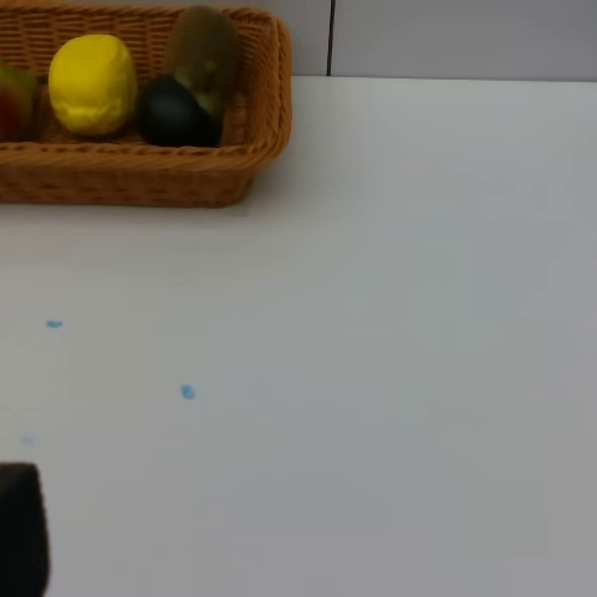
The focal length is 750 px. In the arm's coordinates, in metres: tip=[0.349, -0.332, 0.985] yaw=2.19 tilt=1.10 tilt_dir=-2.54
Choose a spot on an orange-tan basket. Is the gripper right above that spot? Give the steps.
Orange-tan basket: at (57, 167)
Spot straight below the gripper: below the image
Error right in the image ≈ -0.159 m
Error up in the image ≈ 0.328 m
Image right, in the arm's axes = (cos(yaw), sin(yaw)) = (cos(2.19), sin(2.19)) = (-0.580, 0.814)
Image up, in the arm's axes = (-sin(yaw), cos(yaw)) = (-0.814, -0.580)
Move = error right · image right + error up · image up = -0.159 · (-0.580, 0.814) + 0.328 · (-0.814, -0.580) = (-0.175, -0.320) m
Goal = tip + move = (0.349, -0.332) + (-0.175, -0.320) = (0.174, -0.652) m
Distance to move = √((-0.175)² + (-0.320)²) = 0.365 m
Lined up (within 0.02 m)? 0.365 ≥ 0.02, so no
